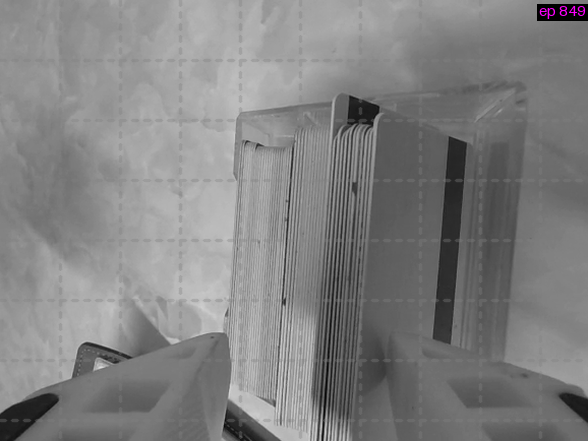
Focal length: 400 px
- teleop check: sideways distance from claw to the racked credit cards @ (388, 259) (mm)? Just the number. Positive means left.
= -19
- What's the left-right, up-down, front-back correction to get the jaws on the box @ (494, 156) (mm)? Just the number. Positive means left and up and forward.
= (-70, +23, +72)
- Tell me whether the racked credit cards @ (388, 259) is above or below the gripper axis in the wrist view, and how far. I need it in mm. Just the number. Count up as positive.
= +18
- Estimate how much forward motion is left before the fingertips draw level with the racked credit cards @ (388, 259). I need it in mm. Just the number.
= 12
